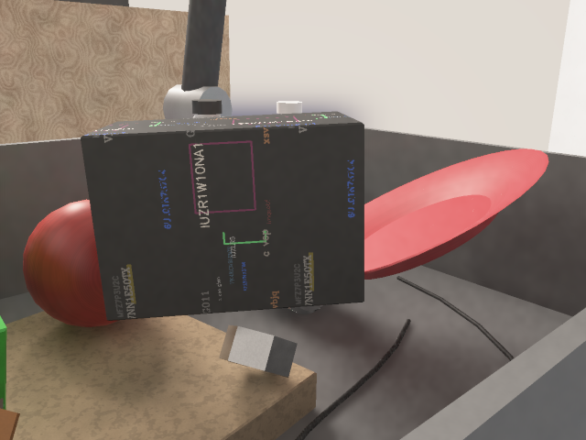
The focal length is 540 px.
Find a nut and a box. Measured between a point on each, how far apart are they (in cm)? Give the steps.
Nut: pixel (258, 350), depth ≈ 25.4 cm
Box: pixel (227, 213), depth ≈ 22.7 cm
Difference across the image ≈ 6.6 cm
Depth difference = 25.4 − 22.7 = 2.7 cm
Straight-line distance = √(difference across the image² + depth difference²) = √(6.6² + 2.7²) = 7.1 cm
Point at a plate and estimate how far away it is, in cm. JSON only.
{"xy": [444, 209], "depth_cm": 34.7}
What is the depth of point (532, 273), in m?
0.415
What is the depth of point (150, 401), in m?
0.257
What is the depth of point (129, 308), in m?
0.235
